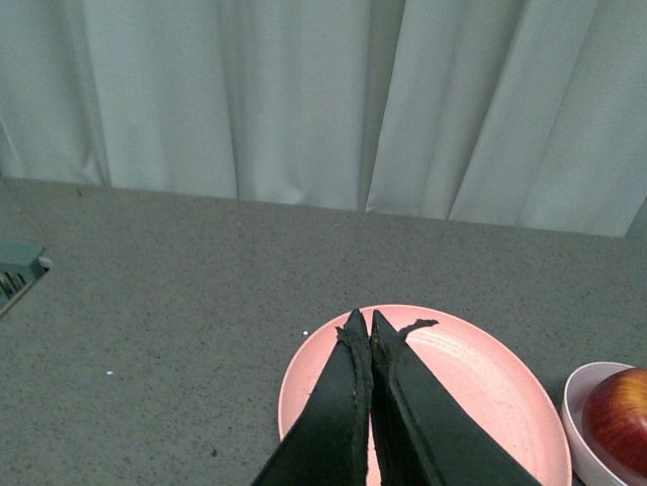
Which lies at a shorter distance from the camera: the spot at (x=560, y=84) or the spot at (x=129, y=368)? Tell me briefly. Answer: Looks like the spot at (x=129, y=368).
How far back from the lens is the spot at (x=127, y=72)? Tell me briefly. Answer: About 0.538 m from the camera.
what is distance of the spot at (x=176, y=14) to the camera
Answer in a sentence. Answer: I'd say 0.488 m.
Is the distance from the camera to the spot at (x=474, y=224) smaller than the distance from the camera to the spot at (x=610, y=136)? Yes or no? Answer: No.
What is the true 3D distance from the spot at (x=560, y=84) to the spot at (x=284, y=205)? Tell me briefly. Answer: Around 0.395 m.
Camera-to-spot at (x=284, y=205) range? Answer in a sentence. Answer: That's 0.627 m.
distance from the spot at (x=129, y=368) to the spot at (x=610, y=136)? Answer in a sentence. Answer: That's roughly 0.627 m.
